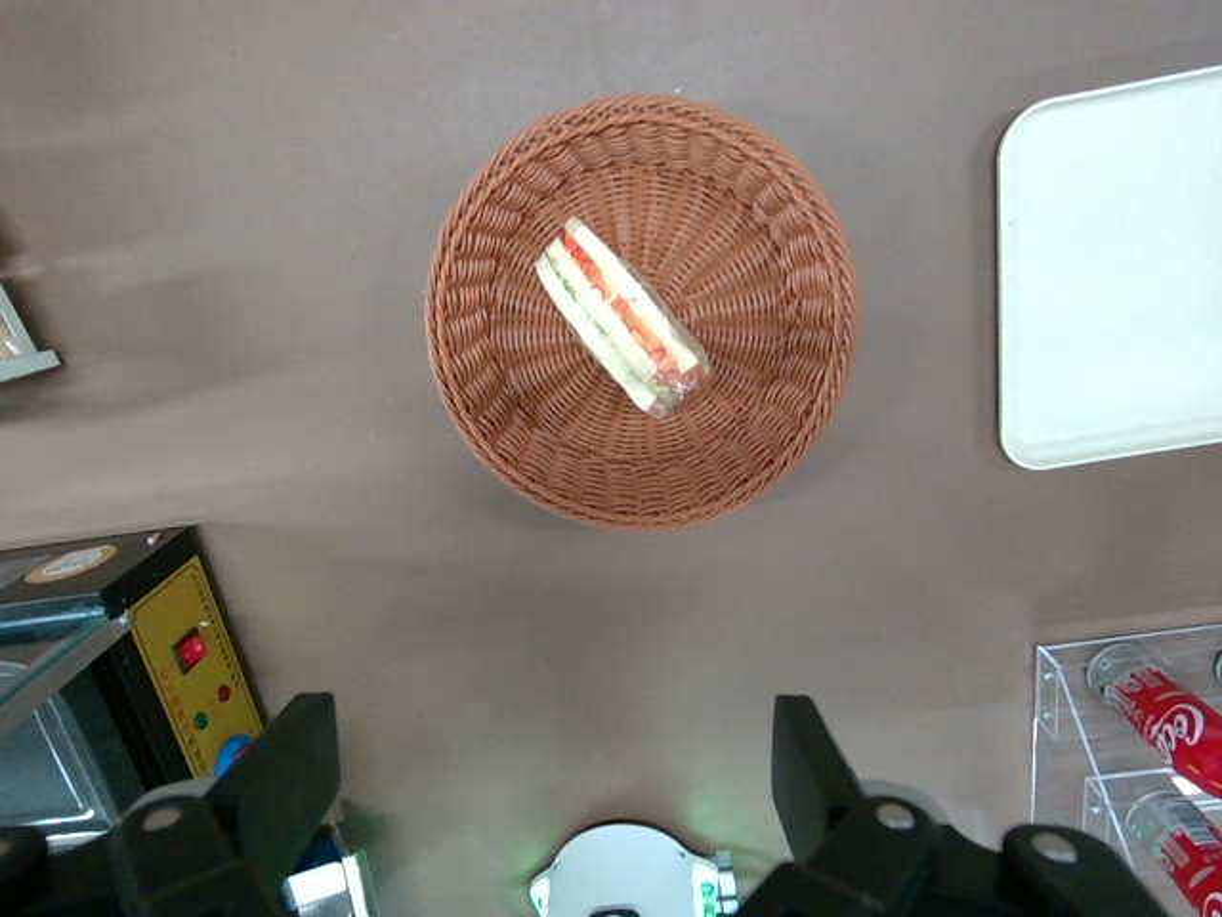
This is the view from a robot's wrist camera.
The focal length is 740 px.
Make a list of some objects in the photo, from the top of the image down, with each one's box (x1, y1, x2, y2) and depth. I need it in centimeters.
white tray: [999, 67, 1222, 470]; 51.6 cm
brown wicker basket: [426, 96, 857, 529]; 52.1 cm
wrapped sandwich: [535, 218, 712, 418]; 46.5 cm
red soda bottle: [1086, 644, 1222, 797]; 54.2 cm

